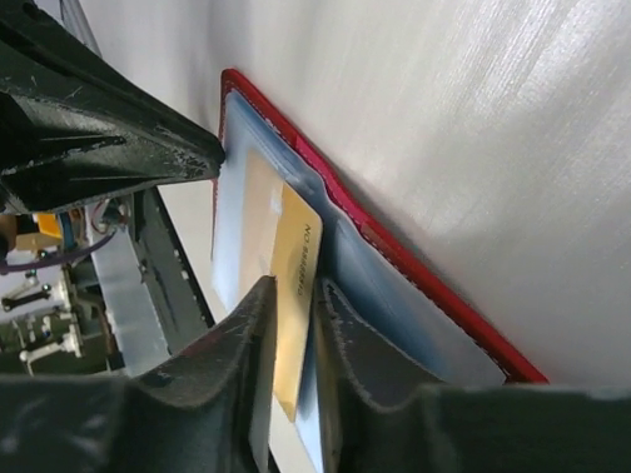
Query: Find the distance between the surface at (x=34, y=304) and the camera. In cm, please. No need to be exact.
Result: ~296 cm
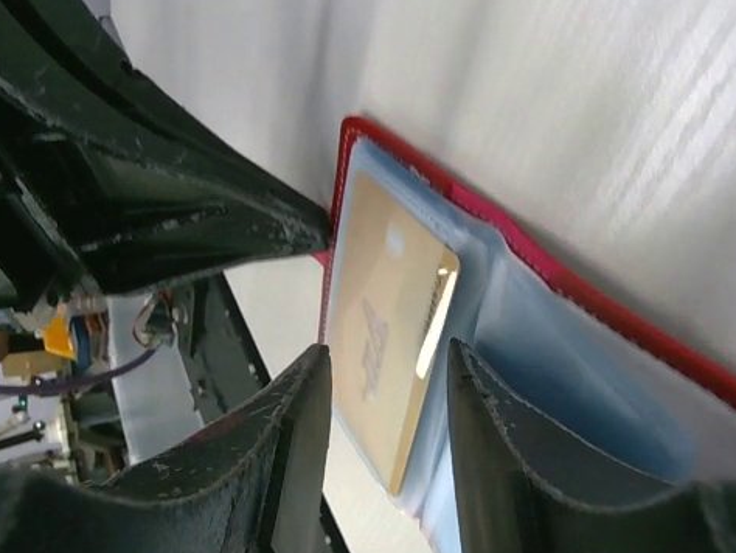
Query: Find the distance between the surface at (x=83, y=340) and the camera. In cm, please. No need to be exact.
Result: ~92 cm
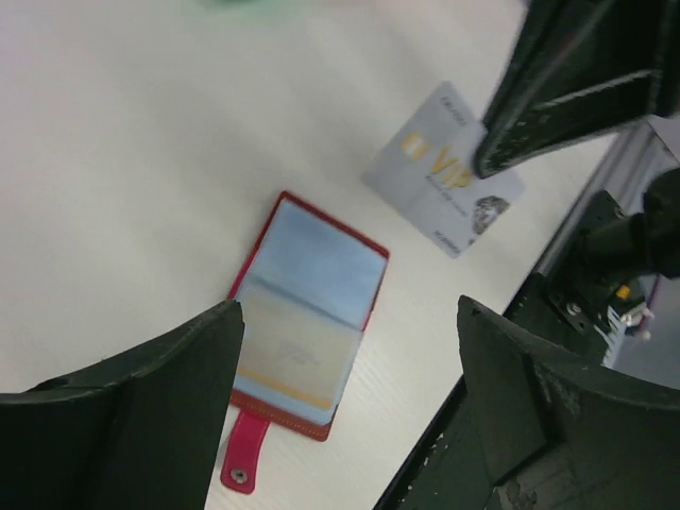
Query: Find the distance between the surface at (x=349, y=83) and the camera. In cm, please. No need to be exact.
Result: ~39 cm
